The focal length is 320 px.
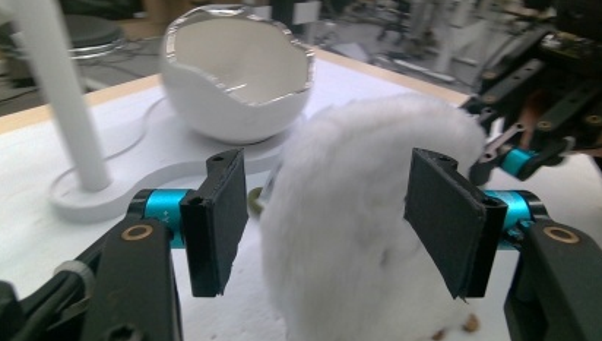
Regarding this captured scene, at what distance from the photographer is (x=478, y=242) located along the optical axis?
69 millimetres

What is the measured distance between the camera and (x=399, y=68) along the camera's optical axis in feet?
8.943

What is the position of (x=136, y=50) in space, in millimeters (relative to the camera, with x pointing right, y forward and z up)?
(-1180, 2254, 860)

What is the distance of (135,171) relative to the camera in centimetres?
25.2

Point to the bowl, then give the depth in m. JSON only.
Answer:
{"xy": [234, 82], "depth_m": 0.344}

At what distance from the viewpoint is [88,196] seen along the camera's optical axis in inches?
8.85

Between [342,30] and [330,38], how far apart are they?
484 millimetres

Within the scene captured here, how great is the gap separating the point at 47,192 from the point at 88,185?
44mm

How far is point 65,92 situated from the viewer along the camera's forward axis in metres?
0.189

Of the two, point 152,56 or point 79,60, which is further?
point 152,56

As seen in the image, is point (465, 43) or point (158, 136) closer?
point (158, 136)

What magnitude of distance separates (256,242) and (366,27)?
3990 millimetres

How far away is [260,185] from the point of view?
0.913ft

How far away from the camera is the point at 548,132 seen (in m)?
0.174

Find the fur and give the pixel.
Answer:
[341, 214]

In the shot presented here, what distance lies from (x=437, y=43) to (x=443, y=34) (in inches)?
3.96

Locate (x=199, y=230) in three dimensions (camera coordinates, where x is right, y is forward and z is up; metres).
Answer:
(-0.024, 0.075, -0.014)

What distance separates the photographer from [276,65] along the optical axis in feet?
1.064

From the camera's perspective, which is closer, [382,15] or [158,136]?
[158,136]
